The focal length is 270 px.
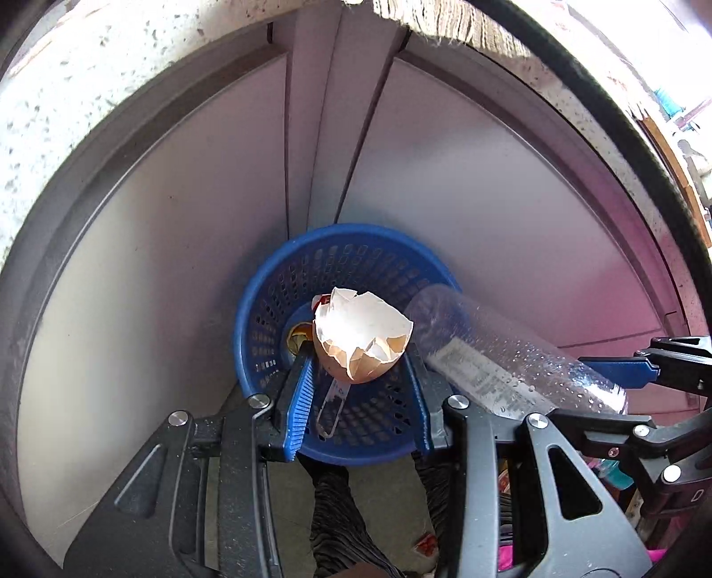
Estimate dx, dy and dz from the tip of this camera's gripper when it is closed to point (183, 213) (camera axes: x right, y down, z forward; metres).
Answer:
(-0.102, -0.075, 0.005)

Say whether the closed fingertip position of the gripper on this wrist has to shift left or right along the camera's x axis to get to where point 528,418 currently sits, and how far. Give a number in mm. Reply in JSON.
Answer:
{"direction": "right", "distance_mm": 51}

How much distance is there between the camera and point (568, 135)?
116 mm

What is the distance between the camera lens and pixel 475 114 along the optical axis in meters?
0.149

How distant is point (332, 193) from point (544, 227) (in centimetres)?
24.2

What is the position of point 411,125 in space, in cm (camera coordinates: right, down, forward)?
(4.2, -12.2, 18.6)

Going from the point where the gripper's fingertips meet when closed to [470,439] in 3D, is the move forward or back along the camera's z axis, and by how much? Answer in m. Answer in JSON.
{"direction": "back", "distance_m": 0.073}

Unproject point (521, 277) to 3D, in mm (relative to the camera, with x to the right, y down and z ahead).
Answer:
(176, -5, 258)

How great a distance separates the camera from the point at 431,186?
9.11 inches

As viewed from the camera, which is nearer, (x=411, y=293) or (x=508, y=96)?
(x=508, y=96)

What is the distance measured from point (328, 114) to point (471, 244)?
191 millimetres

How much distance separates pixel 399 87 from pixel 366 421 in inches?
14.59

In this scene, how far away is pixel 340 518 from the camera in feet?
1.268

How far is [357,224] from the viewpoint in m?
0.281

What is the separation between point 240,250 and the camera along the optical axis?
250 mm

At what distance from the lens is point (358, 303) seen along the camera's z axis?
11.7cm

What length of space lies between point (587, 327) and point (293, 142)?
0.375 meters

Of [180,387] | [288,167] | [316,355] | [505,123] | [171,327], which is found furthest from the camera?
[180,387]

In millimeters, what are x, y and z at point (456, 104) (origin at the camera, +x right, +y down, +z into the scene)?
(67, -121, 150)

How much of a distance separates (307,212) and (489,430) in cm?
37.4

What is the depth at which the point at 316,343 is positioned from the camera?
107 mm

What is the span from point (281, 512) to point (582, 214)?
0.947 meters

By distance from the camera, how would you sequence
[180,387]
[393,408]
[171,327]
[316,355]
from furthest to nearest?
[393,408] > [180,387] > [171,327] > [316,355]

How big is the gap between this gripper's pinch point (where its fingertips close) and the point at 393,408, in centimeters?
26.4

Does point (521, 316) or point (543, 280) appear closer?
point (543, 280)

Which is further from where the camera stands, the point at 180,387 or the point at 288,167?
the point at 180,387

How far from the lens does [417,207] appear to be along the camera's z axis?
0.267 metres
